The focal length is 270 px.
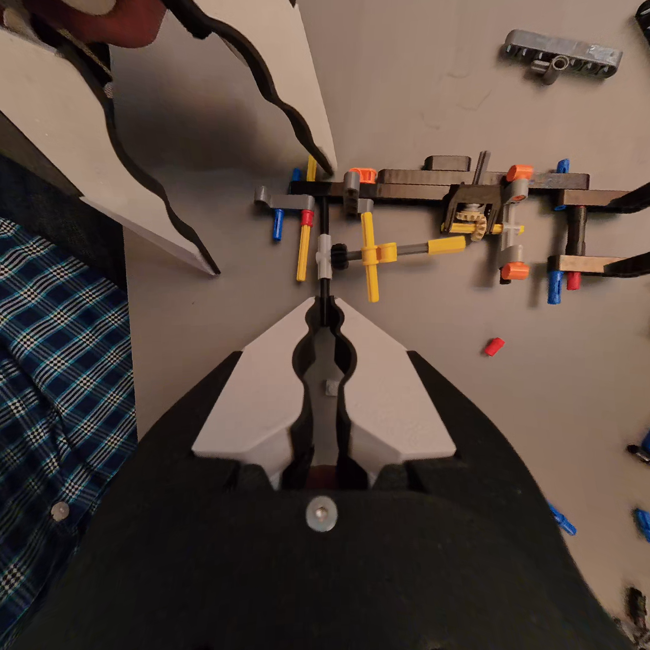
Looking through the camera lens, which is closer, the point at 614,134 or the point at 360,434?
the point at 360,434

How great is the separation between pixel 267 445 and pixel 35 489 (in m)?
0.181

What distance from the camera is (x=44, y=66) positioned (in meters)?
0.077

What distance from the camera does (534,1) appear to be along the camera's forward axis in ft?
0.469

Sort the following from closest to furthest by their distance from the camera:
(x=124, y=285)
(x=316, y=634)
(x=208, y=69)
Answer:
(x=316, y=634) → (x=208, y=69) → (x=124, y=285)

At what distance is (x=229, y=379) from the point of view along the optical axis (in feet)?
0.270

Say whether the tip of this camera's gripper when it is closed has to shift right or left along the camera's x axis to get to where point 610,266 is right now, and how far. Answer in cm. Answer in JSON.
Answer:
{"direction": "right", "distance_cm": 13.7}

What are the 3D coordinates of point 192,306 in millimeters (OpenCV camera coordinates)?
(-80, -11, 164)

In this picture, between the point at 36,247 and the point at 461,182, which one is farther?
the point at 36,247

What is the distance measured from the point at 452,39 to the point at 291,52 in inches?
4.25

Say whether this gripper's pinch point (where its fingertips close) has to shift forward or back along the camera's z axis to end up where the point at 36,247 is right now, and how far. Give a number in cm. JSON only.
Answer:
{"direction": "forward", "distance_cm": 2.0}

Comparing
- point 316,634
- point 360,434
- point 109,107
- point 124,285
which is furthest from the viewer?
point 124,285

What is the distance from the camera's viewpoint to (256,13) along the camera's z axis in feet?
0.297

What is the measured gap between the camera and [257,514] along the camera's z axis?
0.161 ft

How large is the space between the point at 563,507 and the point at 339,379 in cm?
13.6

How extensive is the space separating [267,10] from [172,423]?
0.439 feet

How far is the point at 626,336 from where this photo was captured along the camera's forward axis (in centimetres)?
14.1

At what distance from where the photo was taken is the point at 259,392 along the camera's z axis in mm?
79

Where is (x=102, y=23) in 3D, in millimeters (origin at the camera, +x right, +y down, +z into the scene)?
(-85, -115, 104)

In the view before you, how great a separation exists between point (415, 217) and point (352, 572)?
0.154 meters

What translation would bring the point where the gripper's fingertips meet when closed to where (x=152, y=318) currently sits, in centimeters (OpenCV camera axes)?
(-10.6, 1.1, 1.4)

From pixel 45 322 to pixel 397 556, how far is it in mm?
232

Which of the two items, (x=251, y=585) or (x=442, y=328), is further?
(x=442, y=328)

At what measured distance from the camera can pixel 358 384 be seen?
8.2 centimetres

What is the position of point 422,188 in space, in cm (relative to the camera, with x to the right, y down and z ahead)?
(5.1, -7.1, 14.3)

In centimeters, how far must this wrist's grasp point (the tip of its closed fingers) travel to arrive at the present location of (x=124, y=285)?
15.4

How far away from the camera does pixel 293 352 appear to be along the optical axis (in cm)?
9.3
